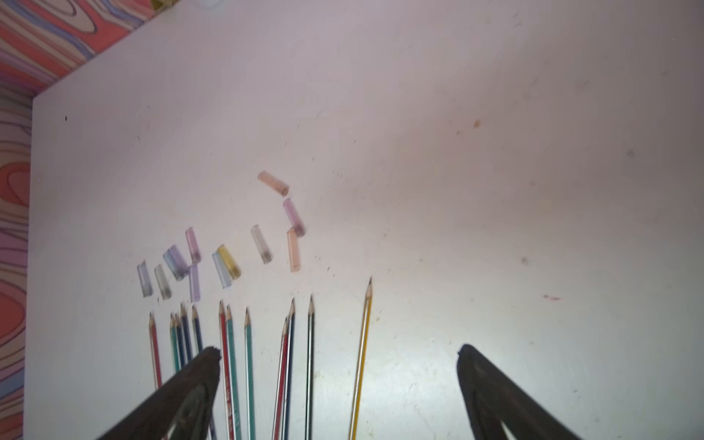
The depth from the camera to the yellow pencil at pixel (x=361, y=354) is 0.268 meters.
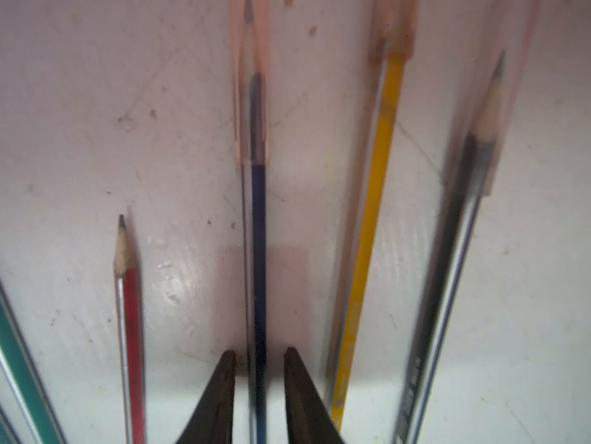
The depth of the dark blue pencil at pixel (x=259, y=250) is 0.080 meters.
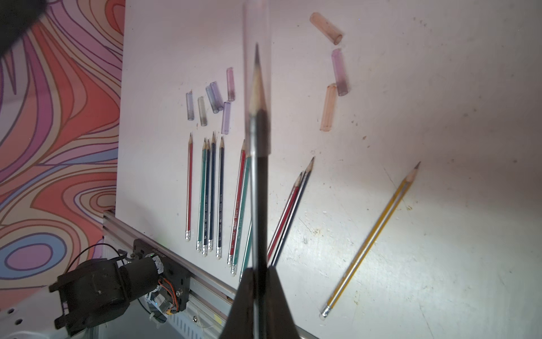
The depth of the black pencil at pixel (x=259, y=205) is 0.091 meters.
